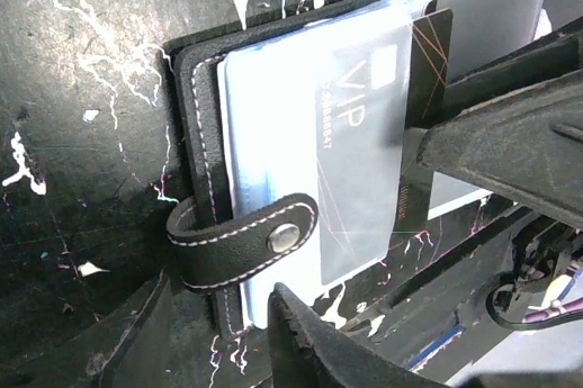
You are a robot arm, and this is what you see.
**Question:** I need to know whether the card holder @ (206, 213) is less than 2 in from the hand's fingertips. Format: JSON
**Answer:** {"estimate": true}

